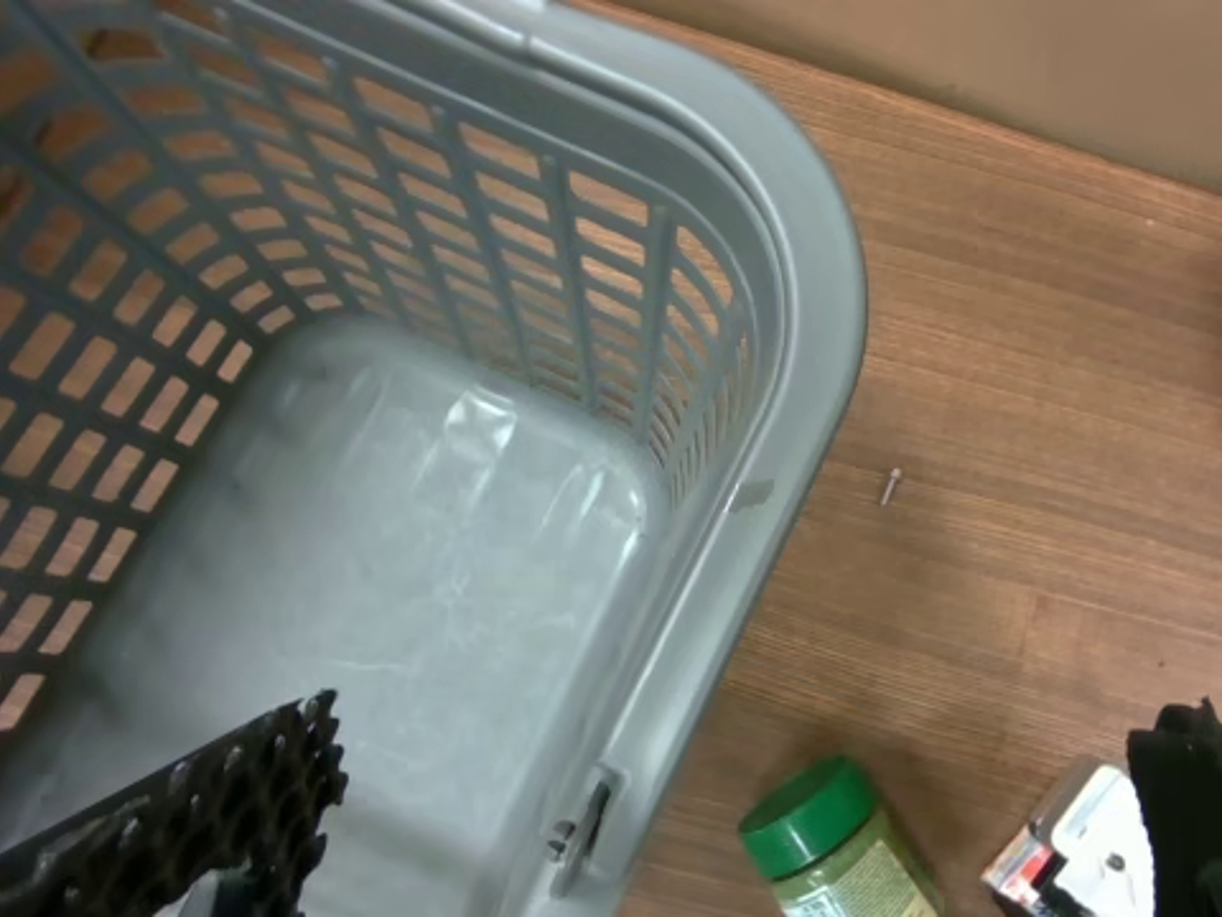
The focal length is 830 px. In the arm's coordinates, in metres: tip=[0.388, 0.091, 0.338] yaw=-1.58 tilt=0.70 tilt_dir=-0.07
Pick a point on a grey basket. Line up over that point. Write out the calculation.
Grey basket: at (785, 281)
Going straight down, the gripper lands at: (710, 717)
Gap right in the image ≈ 0.016 m
Gap up in the image ≈ 0.095 m
Image right, in the arm's axes = (cos(yaw), sin(yaw)) = (cos(-1.58), sin(-1.58)) = (-0.009, -1.000)
Image up, in the arm's axes = (-sin(yaw), cos(yaw)) = (1.000, -0.009)
Move = gap right × image right + gap up × image up = 0.016 × (-0.009, -1.000) + 0.095 × (1.000, -0.009) = (0.095, -0.017) m
Goal = tip + move = (0.388, 0.091) + (0.095, -0.017) = (0.483, 0.074) m
Distance to move = √(0.095² + (-0.017)²) = 0.097 m
Lined up to begin with (within 0.02 m)? 0.097 ≥ 0.02, so no
